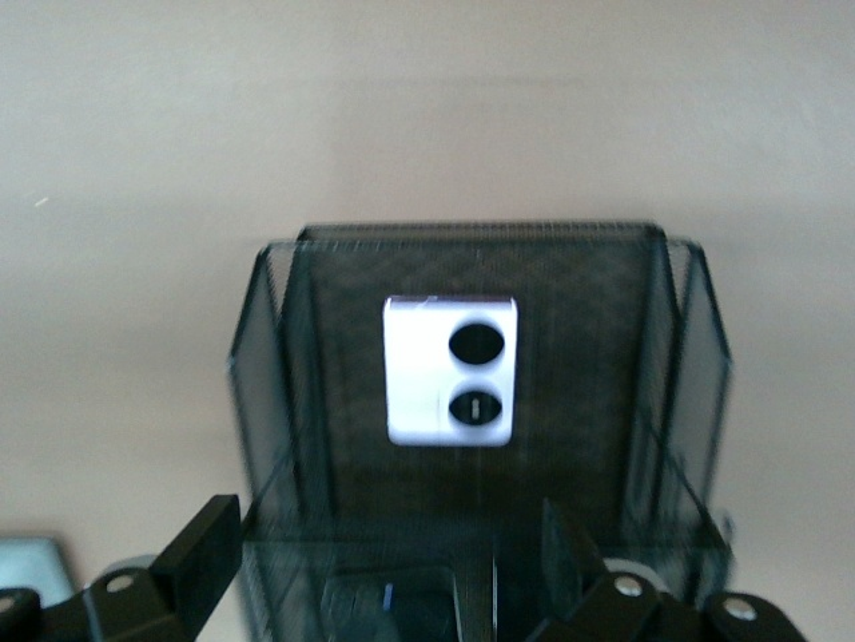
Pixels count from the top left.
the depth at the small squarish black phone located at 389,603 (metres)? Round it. It's 0.28 metres away.
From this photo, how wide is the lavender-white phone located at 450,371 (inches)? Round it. About 4 inches, judging by the image.
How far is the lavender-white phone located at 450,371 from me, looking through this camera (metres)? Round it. The lavender-white phone located at 450,371 sits about 0.38 metres away.
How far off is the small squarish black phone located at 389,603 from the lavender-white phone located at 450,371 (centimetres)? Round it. Straight line: 16 centimetres.
